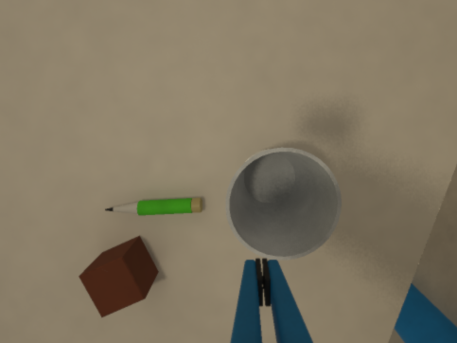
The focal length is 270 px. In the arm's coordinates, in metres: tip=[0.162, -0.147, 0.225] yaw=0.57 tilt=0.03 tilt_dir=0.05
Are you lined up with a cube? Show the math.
Cube: pixel (119, 277)
Going straight down, the gripper lands at: (246, 173)
Error right in the picture ~ -0.125 m
Error up in the picture ~ -0.090 m
Picture right, in the arm's axes = (cos(yaw), sin(yaw)) = (cos(0.57), sin(0.57)) = (0.842, 0.540)
Picture up, in the arm's axes = (-sin(yaw), cos(yaw)) = (-0.540, 0.842)
Move = error right * picture right + error up * picture up = -0.125 * (0.842, 0.540) + (-0.090) * (-0.540, 0.842) = (-0.057, -0.143) m
Target = tip + move = (0.162, -0.147) + (-0.057, -0.143) = (0.105, -0.290) m
Distance to move = sqrt((-0.057)**2 + (-0.143)**2) = 0.154 m
Lined up (within 0.02 m)? 0.154 >= 0.02, so no
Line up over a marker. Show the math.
Marker: pixel (161, 207)
Going straight down, the gripper lands at: (246, 173)
Error right in the picture ~ -0.092 m
Error up in the picture ~ -0.032 m
Picture right, in the arm's axes = (cos(yaw), sin(yaw)) = (cos(0.57), sin(0.57)) = (0.842, 0.540)
Picture up, in the arm's axes = (-sin(yaw), cos(yaw)) = (-0.540, 0.842)
Move = error right * picture right + error up * picture up = -0.092 * (0.842, 0.540) + (-0.032) * (-0.540, 0.842) = (-0.060, -0.077) m
Target = tip + move = (0.162, -0.147) + (-0.060, -0.077) = (0.102, -0.224) m
Distance to move = sqrt((-0.060)**2 + (-0.077)**2) = 0.098 m
Lined up already (within 0.02 m)? 0.098 >= 0.02, so no
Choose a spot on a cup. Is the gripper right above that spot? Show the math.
Cup: pixel (283, 204)
Going straight down, the gripper lands at: (246, 173)
Error right in the picture ~ 0.038 m
Error up in the picture ~ -0.031 m
Picture right, in the arm's axes = (cos(yaw), sin(yaw)) = (cos(0.57), sin(0.57)) = (0.842, 0.540)
Picture up, in the arm's axes = (-sin(yaw), cos(yaw)) = (-0.540, 0.842)
Move = error right * picture right + error up * picture up = 0.038 * (0.842, 0.540) + (-0.031) * (-0.540, 0.842) = (0.049, -0.006) m
Target = tip + move = (0.162, -0.147) + (0.049, -0.006) = (0.211, -0.153) m
Distance to move = sqrt(0.049**2 + (-0.006)**2) = 0.049 m
Lined up (within 0.02 m)? 0.049 >= 0.02, so no
